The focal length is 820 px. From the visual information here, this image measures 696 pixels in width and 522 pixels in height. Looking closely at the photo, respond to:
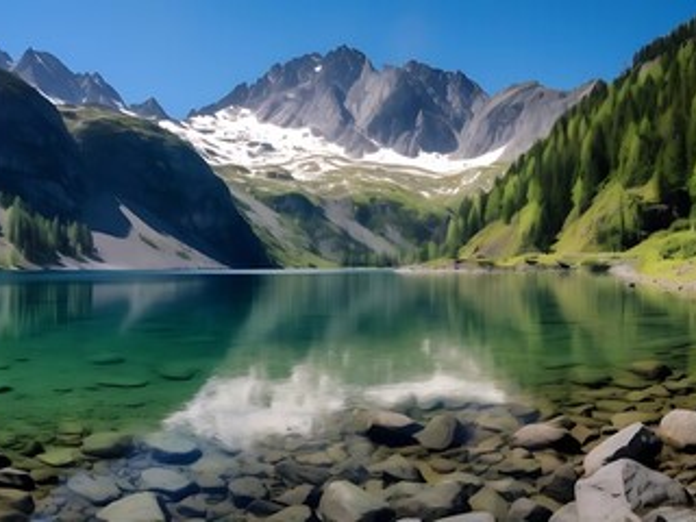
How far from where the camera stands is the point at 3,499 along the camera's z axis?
12.4 meters

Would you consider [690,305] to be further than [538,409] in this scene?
Yes

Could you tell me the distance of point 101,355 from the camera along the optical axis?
1302 inches

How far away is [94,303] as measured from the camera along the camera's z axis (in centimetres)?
7329

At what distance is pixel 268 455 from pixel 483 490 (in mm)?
4541

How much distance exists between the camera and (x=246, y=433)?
18.5 meters

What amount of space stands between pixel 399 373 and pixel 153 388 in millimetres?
9146

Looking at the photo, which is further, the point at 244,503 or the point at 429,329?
the point at 429,329

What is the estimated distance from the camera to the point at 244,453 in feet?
54.2

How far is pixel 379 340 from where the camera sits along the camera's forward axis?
4151 centimetres

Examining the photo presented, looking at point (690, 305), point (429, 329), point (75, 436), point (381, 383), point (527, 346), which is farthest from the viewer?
point (690, 305)

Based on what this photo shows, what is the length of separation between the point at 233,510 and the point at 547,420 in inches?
394

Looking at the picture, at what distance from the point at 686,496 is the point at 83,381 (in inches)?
713

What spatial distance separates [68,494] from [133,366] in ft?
56.4

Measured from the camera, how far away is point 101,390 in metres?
23.9

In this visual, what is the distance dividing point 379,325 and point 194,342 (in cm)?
1510

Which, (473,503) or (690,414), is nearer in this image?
(473,503)

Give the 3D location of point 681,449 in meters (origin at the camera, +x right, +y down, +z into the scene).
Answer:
(6.38, 3.69, 17.59)

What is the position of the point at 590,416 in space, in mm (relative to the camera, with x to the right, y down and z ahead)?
(5734, 3785, 21400)

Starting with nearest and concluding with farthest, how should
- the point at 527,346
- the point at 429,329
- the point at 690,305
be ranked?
the point at 527,346 < the point at 429,329 < the point at 690,305

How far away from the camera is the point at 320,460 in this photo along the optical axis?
16.1m

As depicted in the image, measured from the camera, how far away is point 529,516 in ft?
42.5

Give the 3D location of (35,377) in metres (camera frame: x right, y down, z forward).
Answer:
(-10.47, 3.94, 26.17)
